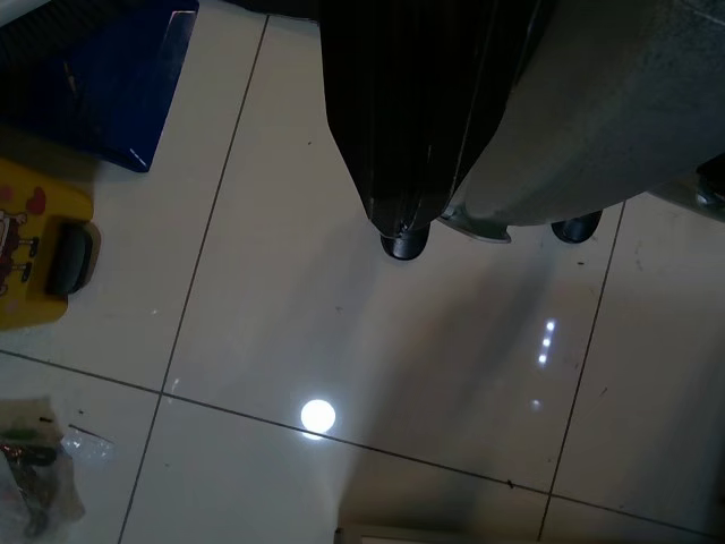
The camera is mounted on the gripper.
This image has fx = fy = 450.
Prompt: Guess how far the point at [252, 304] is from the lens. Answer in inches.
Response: 24.9

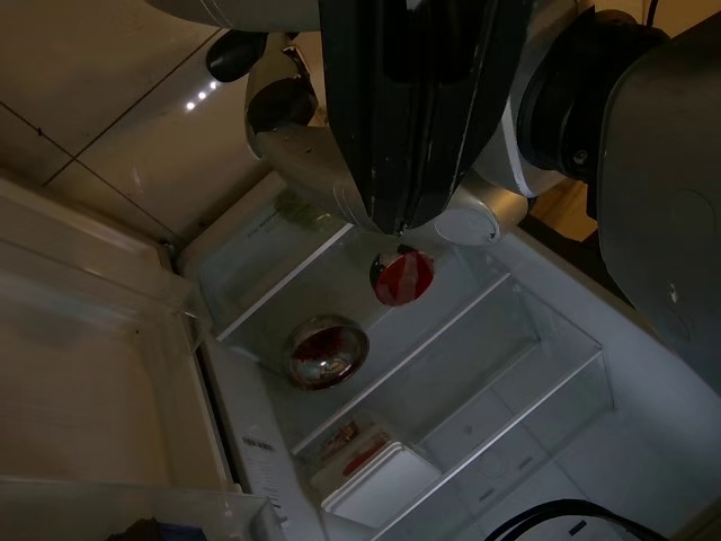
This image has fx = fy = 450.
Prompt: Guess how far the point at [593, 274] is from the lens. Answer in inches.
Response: 20.1

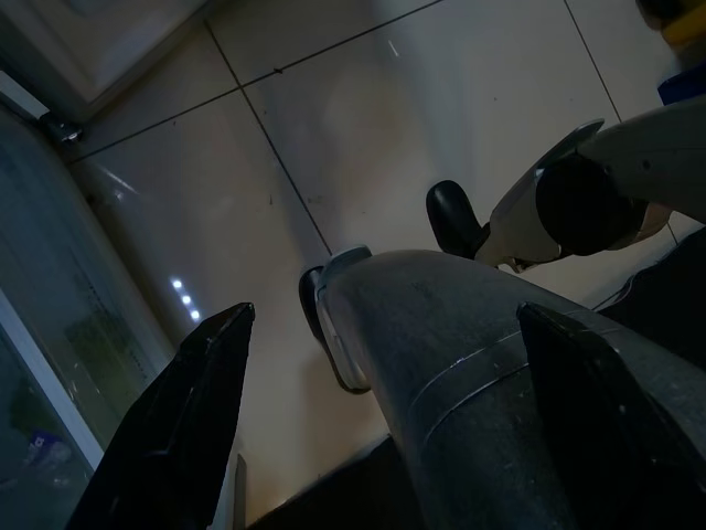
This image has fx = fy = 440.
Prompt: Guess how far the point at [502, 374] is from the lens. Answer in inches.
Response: 4.6

